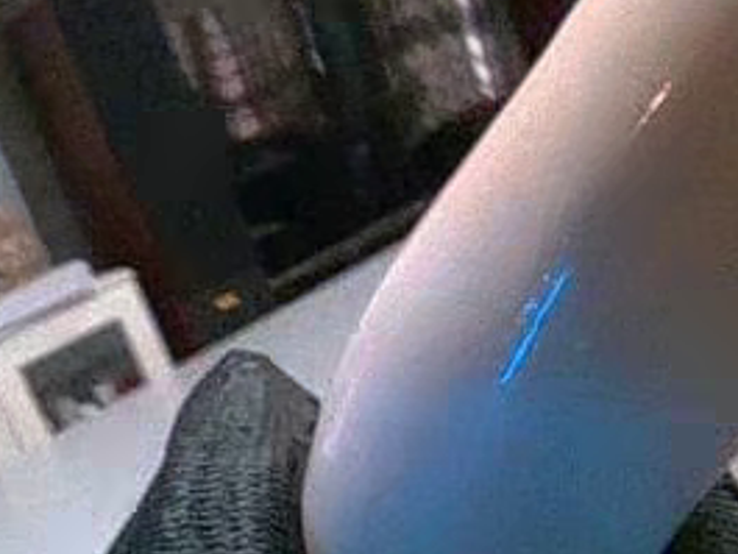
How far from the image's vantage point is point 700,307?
0.204ft

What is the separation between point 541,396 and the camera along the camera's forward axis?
61 millimetres

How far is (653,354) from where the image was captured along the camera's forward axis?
0.203 feet

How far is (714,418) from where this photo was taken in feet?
0.215

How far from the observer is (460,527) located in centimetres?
6.4

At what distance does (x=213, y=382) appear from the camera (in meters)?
0.106

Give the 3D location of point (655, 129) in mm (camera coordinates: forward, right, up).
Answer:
(61, 15, 8)

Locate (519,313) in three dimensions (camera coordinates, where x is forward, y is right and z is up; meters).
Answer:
(0.061, 0.008, -0.002)

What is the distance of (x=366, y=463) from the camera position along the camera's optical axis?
2.50 inches

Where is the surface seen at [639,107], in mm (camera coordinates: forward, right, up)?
(61, 14, 9)

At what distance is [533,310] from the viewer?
6.1 centimetres

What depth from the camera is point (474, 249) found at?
0.065m
